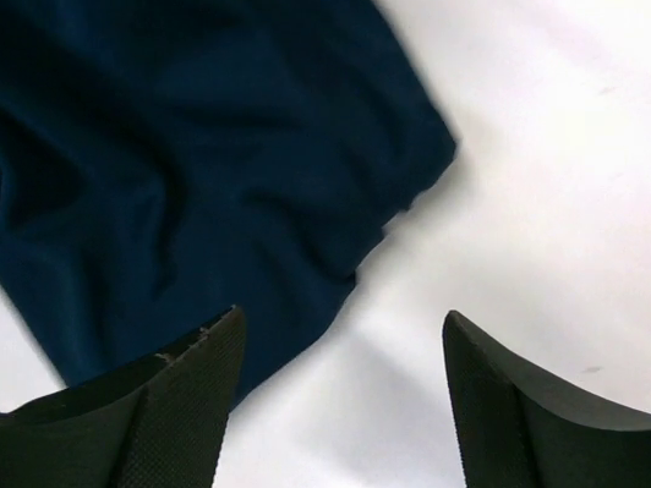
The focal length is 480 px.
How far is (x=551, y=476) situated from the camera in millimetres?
61

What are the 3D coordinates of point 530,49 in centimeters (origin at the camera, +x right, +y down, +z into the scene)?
(10.2, -9.7, 23.4)

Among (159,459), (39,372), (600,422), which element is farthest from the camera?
(39,372)

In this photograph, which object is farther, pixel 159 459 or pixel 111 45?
pixel 111 45

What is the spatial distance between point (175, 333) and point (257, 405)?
5.8cm

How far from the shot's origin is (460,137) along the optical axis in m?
0.239

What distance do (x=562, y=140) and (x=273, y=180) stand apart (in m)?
0.143

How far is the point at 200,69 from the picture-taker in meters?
0.225

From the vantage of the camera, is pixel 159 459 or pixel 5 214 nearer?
pixel 159 459

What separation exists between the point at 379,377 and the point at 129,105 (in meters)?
0.180

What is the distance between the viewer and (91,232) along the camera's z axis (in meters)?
0.239

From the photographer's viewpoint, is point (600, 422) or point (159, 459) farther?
point (159, 459)

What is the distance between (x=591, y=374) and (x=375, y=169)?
0.149 metres

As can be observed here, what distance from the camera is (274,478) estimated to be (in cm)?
25.0

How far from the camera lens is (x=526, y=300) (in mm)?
233

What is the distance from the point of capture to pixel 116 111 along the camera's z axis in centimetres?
23.7

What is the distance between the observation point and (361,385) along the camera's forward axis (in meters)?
0.245

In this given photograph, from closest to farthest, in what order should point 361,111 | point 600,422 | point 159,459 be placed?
point 600,422
point 159,459
point 361,111

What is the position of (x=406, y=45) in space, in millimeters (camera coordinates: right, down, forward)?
(41, -100, 243)

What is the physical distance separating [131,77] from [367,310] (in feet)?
0.518

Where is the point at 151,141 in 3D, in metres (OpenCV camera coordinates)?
(-0.083, -0.049, 0.236)

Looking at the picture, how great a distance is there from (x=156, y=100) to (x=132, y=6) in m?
0.041

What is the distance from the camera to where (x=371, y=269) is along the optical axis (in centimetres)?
24.5
